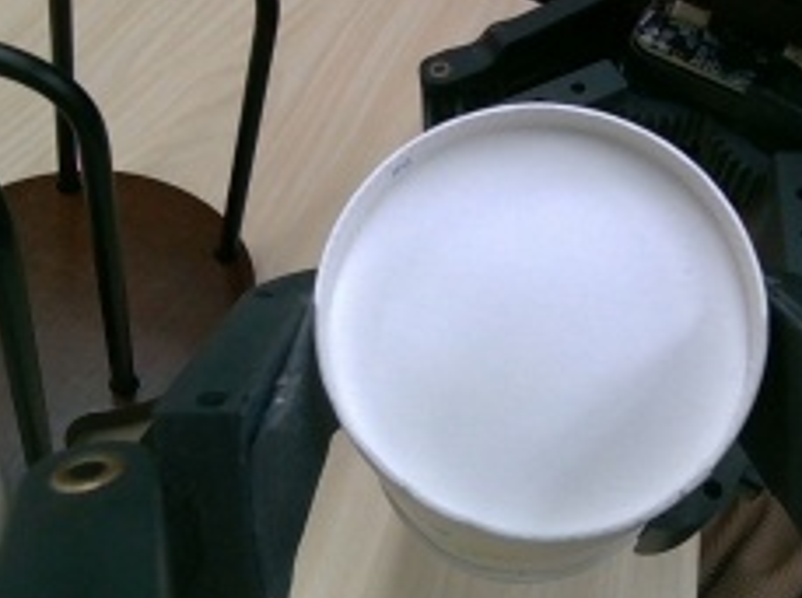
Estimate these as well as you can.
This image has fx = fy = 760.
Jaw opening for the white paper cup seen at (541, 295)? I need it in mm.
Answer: 49 mm.
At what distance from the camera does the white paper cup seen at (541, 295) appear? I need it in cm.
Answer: 8.6 cm.
